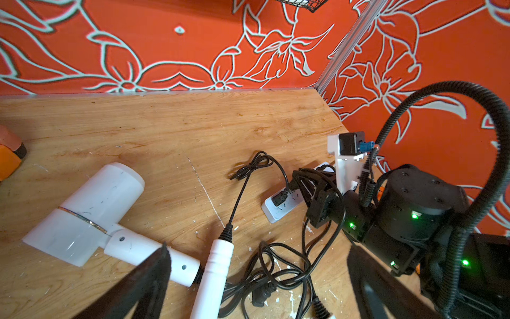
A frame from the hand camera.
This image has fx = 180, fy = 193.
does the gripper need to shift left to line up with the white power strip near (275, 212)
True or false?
False
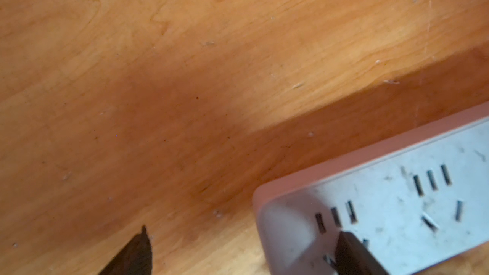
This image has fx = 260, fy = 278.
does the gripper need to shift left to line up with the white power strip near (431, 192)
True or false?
False
